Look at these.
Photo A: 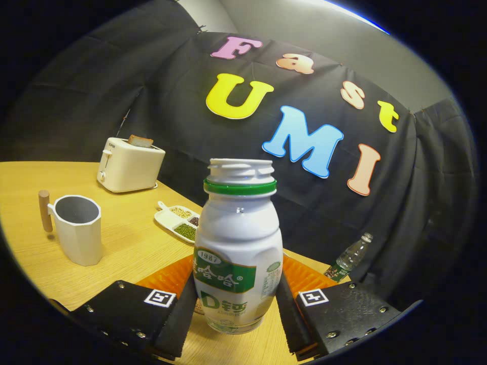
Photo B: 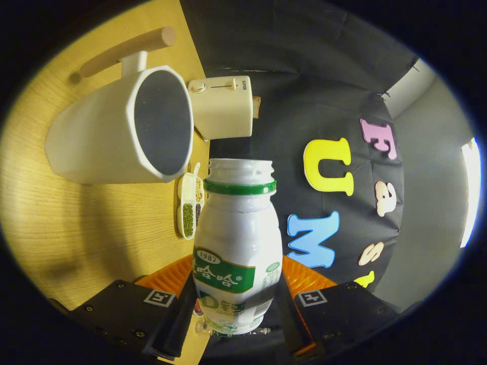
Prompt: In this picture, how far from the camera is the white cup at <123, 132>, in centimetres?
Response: 5.6

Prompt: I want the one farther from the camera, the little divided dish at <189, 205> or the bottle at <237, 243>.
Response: little divided dish

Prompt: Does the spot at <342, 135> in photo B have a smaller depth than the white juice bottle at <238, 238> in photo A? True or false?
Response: false

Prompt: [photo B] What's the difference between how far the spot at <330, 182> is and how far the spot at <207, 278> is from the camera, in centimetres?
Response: 71.3

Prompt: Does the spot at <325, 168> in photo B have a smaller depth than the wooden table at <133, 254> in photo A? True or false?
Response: false

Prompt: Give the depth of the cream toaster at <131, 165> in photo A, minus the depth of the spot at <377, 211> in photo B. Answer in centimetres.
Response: -36.6

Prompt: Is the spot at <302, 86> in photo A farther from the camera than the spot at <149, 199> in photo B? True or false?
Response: true

